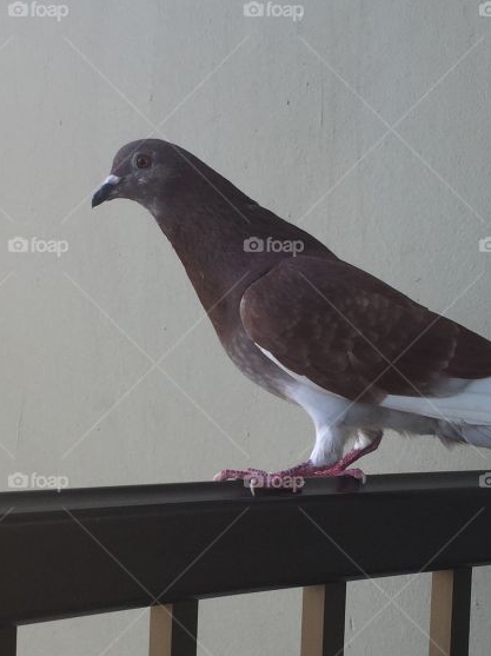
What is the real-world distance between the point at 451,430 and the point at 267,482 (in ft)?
0.76

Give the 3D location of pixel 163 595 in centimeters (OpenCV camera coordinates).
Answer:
(-4, 14, 68)

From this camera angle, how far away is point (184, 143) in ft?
5.95

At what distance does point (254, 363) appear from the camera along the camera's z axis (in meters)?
1.07

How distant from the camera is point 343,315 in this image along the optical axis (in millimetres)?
1019

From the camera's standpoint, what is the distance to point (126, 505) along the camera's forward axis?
2.24 ft

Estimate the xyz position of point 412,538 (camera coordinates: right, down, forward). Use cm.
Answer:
(11, 14, 85)

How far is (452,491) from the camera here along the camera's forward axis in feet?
2.90

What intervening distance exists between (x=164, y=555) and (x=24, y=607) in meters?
0.10

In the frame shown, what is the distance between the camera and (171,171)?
3.77 feet

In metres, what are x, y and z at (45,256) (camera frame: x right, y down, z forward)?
(-0.30, -0.11, 1.96)

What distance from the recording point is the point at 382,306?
3.40 feet

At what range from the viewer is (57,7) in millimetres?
1955

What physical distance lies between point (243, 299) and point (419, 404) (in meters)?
0.17

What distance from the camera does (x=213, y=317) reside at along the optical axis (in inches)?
43.8
